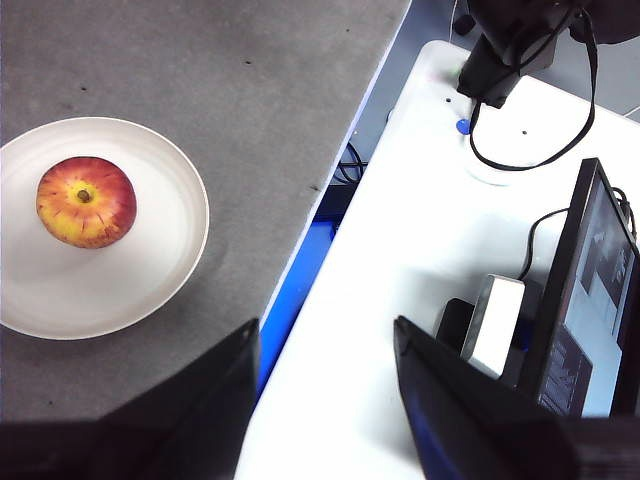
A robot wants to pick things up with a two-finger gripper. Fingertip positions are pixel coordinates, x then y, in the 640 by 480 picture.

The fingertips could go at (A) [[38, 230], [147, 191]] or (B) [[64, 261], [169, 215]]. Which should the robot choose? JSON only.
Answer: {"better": "A", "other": "slips"}

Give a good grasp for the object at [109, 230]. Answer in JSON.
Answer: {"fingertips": [[43, 240], [140, 178]]}

